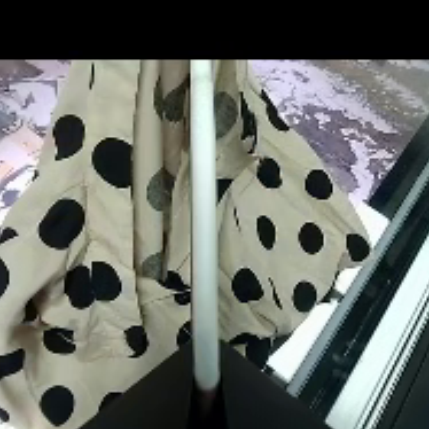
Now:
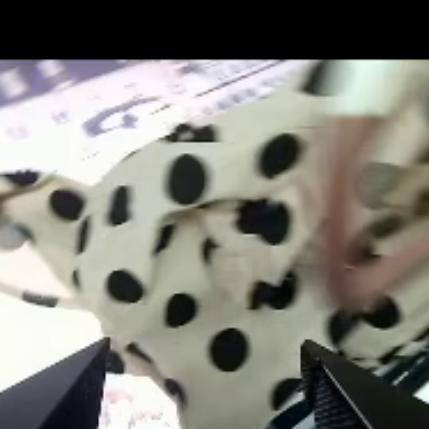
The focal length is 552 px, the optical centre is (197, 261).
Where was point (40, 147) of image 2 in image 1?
out of view
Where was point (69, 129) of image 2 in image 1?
out of view
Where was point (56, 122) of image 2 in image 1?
out of view
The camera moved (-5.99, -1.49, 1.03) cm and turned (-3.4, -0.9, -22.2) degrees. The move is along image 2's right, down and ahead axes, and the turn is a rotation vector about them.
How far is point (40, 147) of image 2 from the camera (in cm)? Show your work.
Same point in image 1: out of view, so can't triangulate
Depth by eye ≈ 43.9 cm
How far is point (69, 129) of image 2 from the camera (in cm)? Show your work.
Same point in image 1: out of view, so can't triangulate
Depth by eye ≈ 45.5 cm
